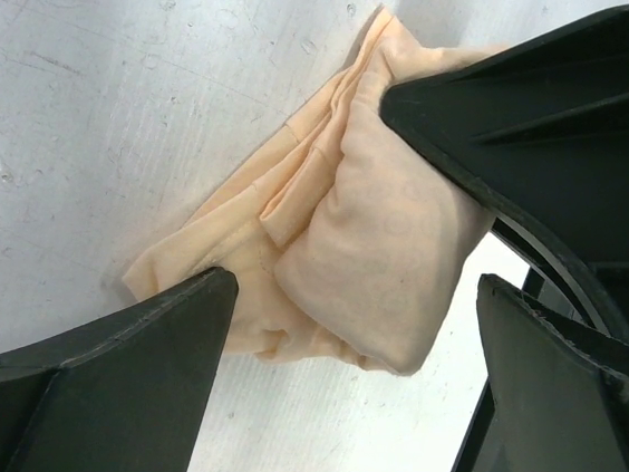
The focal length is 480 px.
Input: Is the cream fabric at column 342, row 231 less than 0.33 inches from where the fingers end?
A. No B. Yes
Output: A
